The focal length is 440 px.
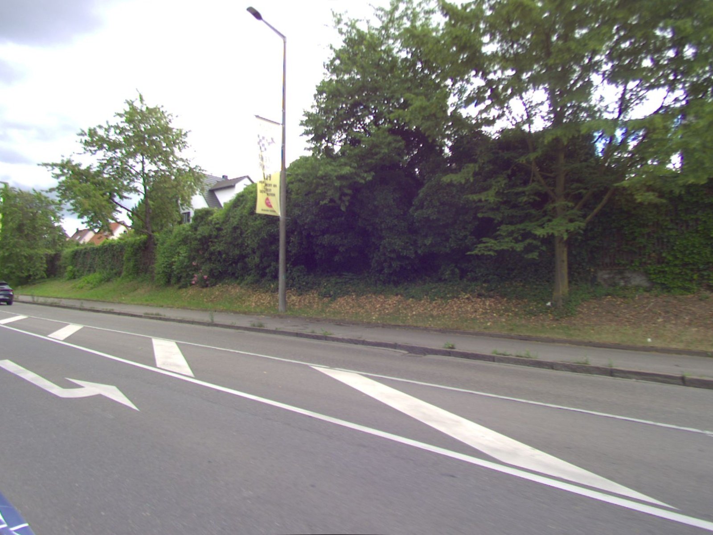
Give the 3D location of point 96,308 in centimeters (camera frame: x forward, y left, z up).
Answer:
(2238, 1342, -206)

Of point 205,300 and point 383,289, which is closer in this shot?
point 383,289

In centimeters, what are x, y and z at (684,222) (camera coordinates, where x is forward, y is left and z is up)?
(1264, -899, 121)

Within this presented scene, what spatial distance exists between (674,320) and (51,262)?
2075 inches

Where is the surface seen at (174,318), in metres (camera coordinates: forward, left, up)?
(17.30, 7.24, -1.94)

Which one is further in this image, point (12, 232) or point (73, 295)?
point (12, 232)

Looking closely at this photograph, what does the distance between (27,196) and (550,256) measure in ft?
156

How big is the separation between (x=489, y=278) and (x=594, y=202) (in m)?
3.78

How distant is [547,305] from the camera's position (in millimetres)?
13014

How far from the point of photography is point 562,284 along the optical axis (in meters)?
14.1

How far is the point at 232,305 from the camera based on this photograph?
19.8m

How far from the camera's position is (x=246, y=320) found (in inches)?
636

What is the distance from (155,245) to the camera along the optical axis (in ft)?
101

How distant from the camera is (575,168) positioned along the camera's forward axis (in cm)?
1233

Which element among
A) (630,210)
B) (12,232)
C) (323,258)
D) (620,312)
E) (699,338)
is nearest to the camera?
(699,338)

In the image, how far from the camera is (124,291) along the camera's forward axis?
29164 mm

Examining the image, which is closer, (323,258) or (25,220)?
(323,258)

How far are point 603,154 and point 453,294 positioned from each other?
599cm

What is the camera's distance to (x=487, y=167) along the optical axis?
14027 millimetres

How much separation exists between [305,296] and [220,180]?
3984 centimetres

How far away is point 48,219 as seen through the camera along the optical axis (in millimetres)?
41852

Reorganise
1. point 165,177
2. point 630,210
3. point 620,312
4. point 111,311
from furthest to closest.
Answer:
1. point 165,177
2. point 111,311
3. point 630,210
4. point 620,312

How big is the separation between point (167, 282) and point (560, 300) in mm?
22545
